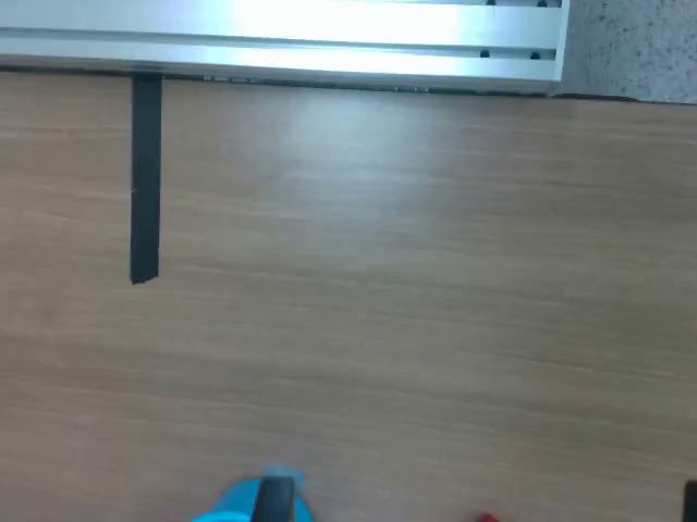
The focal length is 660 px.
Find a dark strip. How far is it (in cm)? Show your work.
Position in the image: (146, 102)
Opposite edges: (132, 179), (160, 180)
Apparent span = √((160 − 132)² + (180 − 179)²) = 28 px
Physical span ≈ 2.3 cm
Depth = focal length × physical span / apparent span = 660 × 2.3 / 28 = 54.2 cm
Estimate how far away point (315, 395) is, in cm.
51.1
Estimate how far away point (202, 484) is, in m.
0.536
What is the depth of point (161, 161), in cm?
50.9
